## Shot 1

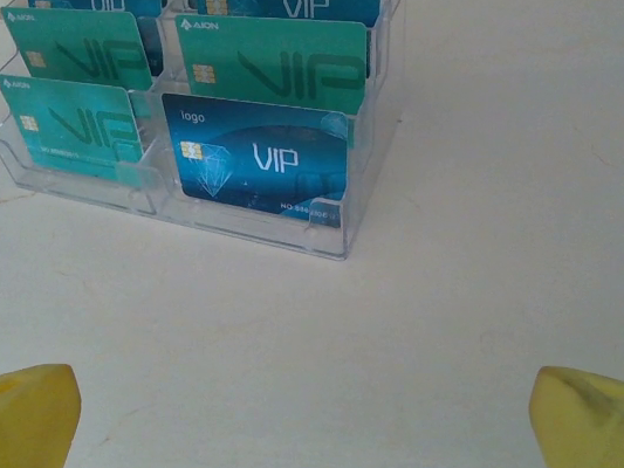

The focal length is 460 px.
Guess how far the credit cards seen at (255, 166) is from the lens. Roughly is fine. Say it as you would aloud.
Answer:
Twenty centimetres
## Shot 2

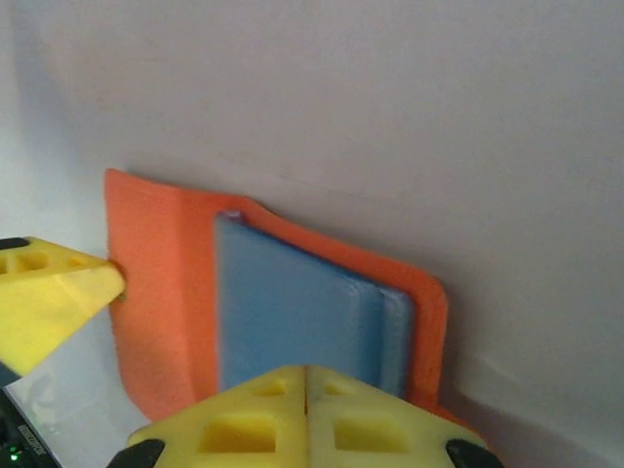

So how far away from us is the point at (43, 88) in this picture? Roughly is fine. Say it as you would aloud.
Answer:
Twenty-two centimetres
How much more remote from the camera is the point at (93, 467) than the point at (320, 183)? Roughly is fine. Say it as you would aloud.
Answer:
Eighteen centimetres
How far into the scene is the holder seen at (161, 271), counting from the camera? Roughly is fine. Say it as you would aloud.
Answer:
Seventeen centimetres
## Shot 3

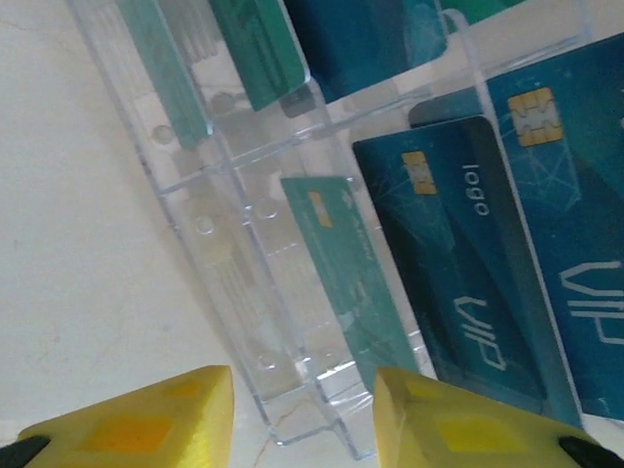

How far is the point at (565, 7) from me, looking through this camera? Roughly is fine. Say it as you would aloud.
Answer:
Eighteen centimetres
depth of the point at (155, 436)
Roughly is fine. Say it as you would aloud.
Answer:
Seven centimetres
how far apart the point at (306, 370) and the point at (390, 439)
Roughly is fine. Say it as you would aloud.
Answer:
Eleven centimetres
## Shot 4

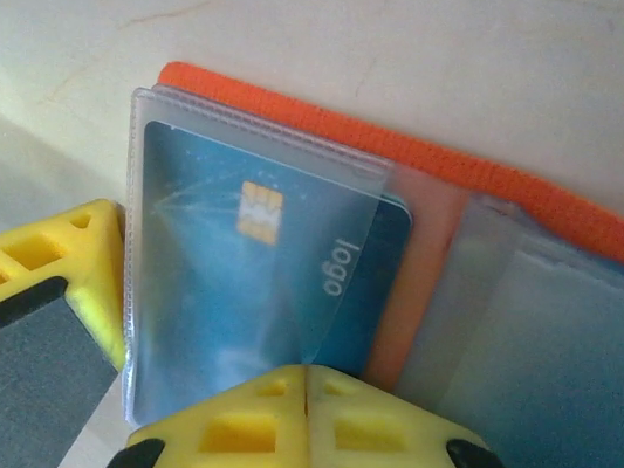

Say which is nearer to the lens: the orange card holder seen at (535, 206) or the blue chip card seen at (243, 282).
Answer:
The orange card holder
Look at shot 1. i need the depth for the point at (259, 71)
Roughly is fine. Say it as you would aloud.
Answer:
Nineteen centimetres
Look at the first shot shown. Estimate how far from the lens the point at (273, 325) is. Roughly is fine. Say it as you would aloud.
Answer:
Eighteen centimetres
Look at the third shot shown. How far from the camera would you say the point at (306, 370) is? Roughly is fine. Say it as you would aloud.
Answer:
Nineteen centimetres
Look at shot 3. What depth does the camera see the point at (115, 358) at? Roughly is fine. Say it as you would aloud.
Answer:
Eighteen centimetres
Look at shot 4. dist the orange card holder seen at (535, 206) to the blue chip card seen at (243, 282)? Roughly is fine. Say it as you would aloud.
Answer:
Six centimetres
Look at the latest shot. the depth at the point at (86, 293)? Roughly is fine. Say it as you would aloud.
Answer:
Nine centimetres
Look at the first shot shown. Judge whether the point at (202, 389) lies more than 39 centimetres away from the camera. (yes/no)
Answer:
No
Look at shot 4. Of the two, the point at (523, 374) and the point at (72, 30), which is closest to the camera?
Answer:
The point at (523, 374)
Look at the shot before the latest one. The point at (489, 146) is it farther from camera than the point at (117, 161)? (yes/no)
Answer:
No
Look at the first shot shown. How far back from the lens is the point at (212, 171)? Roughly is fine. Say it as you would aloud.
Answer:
Twenty-one centimetres
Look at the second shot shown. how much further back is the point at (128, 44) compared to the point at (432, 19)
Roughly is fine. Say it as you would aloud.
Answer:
Seven centimetres
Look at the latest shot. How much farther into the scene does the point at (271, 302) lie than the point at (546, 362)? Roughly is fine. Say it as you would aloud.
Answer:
Two centimetres
